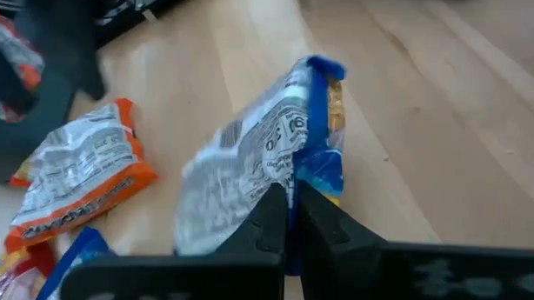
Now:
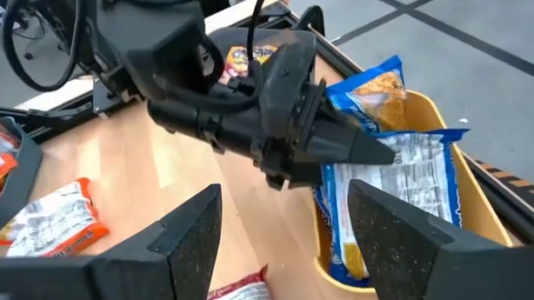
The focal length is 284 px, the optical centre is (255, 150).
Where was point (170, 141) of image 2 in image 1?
[245, 41]
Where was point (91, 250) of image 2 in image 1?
[134, 204]
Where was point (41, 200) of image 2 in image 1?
[65, 127]
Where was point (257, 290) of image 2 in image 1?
out of view
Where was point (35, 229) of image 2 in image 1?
[54, 168]
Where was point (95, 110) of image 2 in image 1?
[137, 6]
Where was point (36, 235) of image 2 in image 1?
[56, 177]
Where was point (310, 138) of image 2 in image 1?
out of view
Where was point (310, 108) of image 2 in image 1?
out of view
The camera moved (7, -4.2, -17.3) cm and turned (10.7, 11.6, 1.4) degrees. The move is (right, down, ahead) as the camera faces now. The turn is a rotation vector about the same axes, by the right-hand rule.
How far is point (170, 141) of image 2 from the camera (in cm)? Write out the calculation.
Match in image 1: (245, 41)
Lens distortion: small
Corrected for the turn = (245, 41) rotated by (-10.7, -11.6, -1.4) degrees = (186, 97)
Disparity in y = 97 - 141 = -44 px
Pixels from centre = 97 - 150 = -53 px
Depth = (focal length * move down - pixels from centre * move ahead) / disparity = (284 * (-4.2) - (-53) * (-17.3)) / (-44) = (-1192.8 - 916.9) / (-44) = -2109.7 / (-44) = 47.9 cm
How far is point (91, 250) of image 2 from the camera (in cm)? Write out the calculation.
Match in image 1: (134, 204)
Lens distortion: small
Corrected for the turn = (134, 204) rotated by (-10.7, -11.6, -1.4) degrees = (50, 277)
Disparity in x = 50 - 91 = -41 px
Pixels from centre = 50 - 255 = -205 px
Depth = (focal length * move right - pixels from centre * move ahead) / disparity = (284 * 7 - (-205) * (-17.3)) / (-41) = (1988 - 3546.5) / (-41) = -1558.5 / (-41) = 38.0 cm
